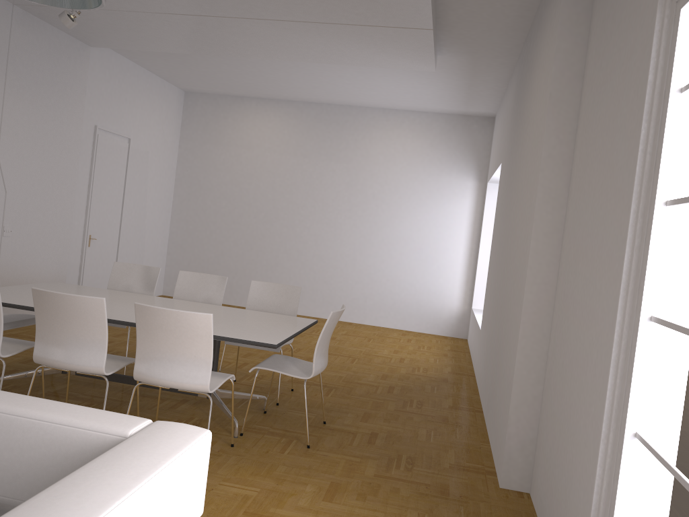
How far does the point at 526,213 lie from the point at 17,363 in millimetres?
4400

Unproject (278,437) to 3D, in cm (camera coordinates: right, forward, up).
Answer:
(-46, 414, -133)

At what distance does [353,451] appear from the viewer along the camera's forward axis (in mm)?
4037

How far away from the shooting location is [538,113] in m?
4.07

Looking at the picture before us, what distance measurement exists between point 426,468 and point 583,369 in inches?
60.4

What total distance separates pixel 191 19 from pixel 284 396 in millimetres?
3672

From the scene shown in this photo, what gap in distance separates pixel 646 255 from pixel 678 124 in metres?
0.47

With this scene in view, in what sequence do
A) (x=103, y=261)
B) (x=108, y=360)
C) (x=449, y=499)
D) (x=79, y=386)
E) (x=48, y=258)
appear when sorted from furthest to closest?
1. (x=103, y=261)
2. (x=48, y=258)
3. (x=79, y=386)
4. (x=108, y=360)
5. (x=449, y=499)

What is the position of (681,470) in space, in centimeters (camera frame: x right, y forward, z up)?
(97, 171, -64)

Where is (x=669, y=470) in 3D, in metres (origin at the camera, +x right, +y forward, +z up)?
(0.97, 1.78, -0.67)

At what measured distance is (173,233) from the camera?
1022 centimetres

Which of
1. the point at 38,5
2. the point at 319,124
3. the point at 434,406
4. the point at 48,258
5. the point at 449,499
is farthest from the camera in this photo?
the point at 319,124

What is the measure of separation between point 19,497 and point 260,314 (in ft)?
10.5

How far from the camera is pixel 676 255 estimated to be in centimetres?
195

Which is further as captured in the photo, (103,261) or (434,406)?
(103,261)

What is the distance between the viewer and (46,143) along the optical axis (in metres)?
6.68

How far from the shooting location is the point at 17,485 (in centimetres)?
166

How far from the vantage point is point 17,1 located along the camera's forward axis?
5.83m

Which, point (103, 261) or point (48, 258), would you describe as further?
point (103, 261)

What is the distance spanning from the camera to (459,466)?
3996 millimetres

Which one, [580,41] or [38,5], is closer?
[580,41]

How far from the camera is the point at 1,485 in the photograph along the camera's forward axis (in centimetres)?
167

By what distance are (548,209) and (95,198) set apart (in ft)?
20.7
